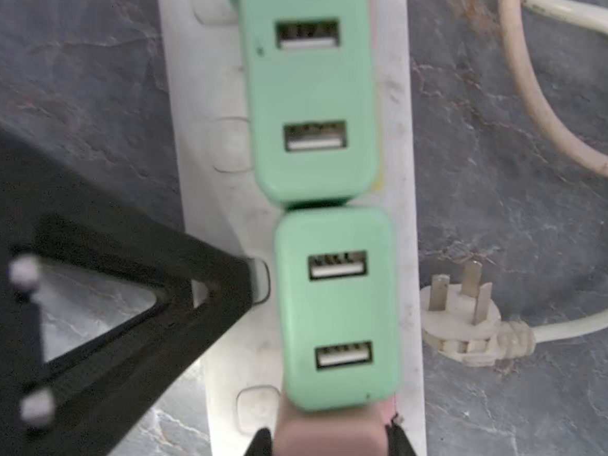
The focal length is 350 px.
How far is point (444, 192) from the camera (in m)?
0.15
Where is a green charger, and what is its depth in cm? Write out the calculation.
Pixel: (337, 270)
Opposite edges: (331, 207), (346, 406)
Span in the image = sqrt((346 - 331)**2 + (406 - 207)**2) = 200 px
True span ~ 4.3 cm
Distance = focal length * true span / span in the image = 350 * 4.3 / 200 = 7.5 cm
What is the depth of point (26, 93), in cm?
13.0
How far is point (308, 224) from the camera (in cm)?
7.7
